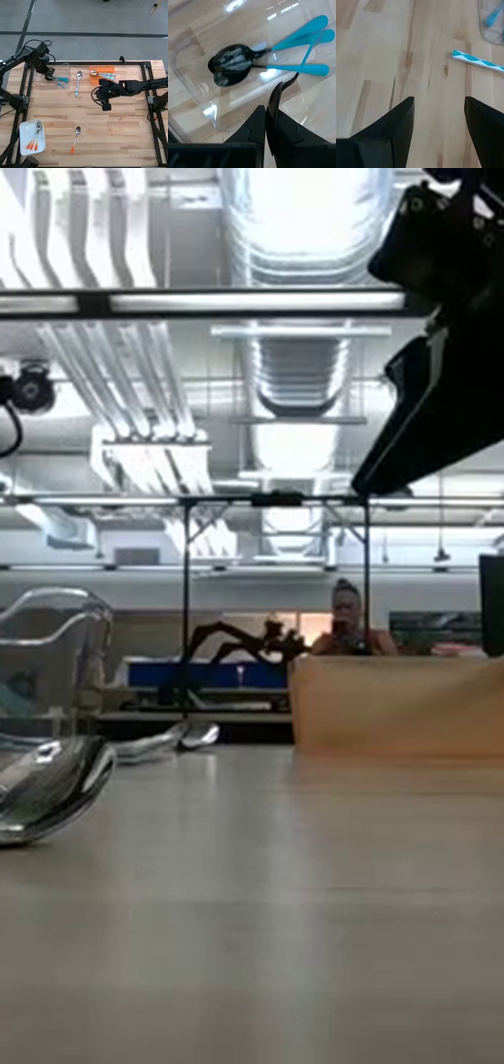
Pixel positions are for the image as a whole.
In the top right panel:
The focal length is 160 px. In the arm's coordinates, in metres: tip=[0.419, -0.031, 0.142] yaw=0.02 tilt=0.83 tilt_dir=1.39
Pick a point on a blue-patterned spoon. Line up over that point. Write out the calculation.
Blue-patterned spoon: at (498, 68)
Going straight down, the gripper lands at: (414, 130)
Gap right in the image ~ 0.148 m
Gap up in the image ~ 0.113 m
Image right, in the arm's axes = (cos(yaw), sin(yaw)) = (cos(0.02), sin(0.02)) = (1.000, 0.020)
Image up, in the arm's axes = (-sin(yaw), cos(yaw)) = (-0.020, 1.000)
Move = gap right * image right + gap up * image up = 0.148 * (1.000, 0.020) + 0.113 * (-0.020, 1.000) = (0.146, 0.116) m
Goal = tip + move = (0.419, -0.031) + (0.146, 0.116) = (0.565, 0.085) m
Distance to move = sqrt(0.146**2 + 0.116**2) = 0.186 m
Already lined up (within 0.02 m)? 0.186 >= 0.02, so no
